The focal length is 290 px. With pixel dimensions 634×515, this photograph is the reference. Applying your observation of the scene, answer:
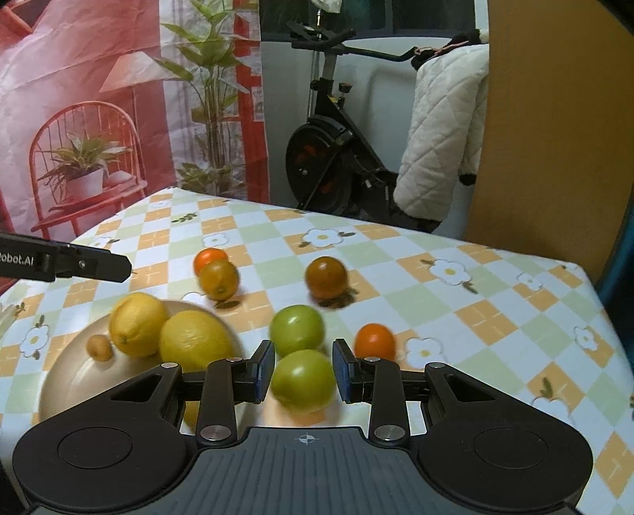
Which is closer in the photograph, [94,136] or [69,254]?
[69,254]

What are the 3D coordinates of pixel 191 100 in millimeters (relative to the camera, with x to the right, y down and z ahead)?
(-398, -619, 849)

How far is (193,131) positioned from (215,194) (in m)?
0.271

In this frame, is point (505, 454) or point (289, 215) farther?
point (289, 215)

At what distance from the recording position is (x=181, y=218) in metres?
0.494

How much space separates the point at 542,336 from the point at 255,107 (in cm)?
114.5

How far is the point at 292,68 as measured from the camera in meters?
1.287

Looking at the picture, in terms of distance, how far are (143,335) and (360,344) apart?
0.173m

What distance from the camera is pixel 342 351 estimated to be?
123mm

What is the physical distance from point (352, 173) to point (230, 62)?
664 mm

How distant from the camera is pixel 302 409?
0.180 metres

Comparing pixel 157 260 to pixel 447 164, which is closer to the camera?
pixel 157 260

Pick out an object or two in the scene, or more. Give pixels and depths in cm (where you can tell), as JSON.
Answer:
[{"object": "exercise bike", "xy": [333, 159], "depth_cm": 116.6}, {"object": "red printed backdrop", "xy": [79, 99]}, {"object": "beige plate", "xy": [67, 380], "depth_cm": 19.6}, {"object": "quilted white jacket", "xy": [444, 131], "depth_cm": 58.5}, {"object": "small brown fruit", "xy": [99, 348], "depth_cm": 22.0}]

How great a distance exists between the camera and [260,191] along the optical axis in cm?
120.4

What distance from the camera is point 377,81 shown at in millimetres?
1138

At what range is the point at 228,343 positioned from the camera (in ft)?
0.681

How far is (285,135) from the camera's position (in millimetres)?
1469

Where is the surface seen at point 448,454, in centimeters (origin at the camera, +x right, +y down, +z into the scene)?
(2.8, 3.4, 4.5)
